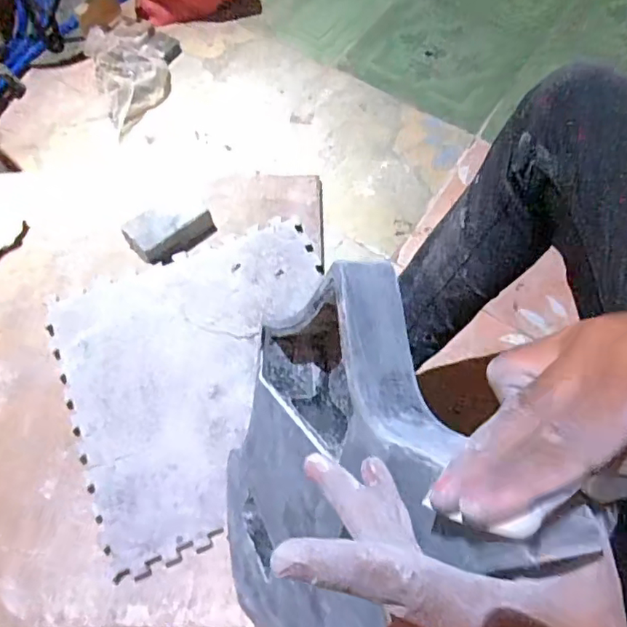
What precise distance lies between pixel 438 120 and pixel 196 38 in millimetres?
620

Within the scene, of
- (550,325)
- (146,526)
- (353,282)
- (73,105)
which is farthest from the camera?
(73,105)

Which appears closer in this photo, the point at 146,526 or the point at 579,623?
the point at 579,623

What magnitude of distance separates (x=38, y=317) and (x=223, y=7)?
1043 millimetres

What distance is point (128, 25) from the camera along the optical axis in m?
1.32

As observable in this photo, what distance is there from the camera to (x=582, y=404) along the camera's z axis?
8.53 inches

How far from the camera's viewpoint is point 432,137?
1.26 m

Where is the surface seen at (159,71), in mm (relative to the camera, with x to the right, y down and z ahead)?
(-346, -547, 1274)

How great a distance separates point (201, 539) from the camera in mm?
523

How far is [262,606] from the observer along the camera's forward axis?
431mm

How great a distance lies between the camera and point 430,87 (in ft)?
4.34

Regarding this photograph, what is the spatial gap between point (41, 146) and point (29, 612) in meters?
1.01

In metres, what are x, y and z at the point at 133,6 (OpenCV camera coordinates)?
(-0.420, -0.721, 1.323)

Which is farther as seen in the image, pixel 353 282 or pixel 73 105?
pixel 73 105

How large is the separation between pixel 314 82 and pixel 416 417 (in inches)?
45.20

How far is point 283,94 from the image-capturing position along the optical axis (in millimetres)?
1296

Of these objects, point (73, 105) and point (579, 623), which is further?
point (73, 105)

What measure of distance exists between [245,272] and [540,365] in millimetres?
433

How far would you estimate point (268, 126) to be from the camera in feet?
4.15

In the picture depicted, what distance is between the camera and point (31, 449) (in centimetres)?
56.4

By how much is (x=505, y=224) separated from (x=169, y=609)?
0.49 metres

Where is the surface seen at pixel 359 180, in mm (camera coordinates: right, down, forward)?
(101, -287, 1200)

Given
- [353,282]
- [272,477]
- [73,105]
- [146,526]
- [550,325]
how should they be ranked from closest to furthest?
[353,282] → [272,477] → [146,526] → [550,325] → [73,105]
